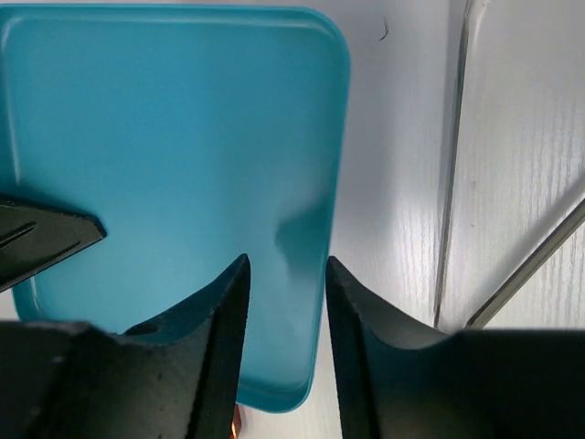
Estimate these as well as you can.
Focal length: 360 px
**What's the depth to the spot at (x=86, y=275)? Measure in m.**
approximately 0.208 m

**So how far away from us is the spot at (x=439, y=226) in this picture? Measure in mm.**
approximately 256 mm

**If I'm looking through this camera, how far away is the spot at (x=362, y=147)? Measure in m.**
approximately 0.265 m

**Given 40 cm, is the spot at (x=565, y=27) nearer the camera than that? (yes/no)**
yes

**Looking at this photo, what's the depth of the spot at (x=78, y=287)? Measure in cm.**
approximately 21.2 cm

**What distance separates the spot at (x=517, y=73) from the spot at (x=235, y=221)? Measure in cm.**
approximately 19.0 cm

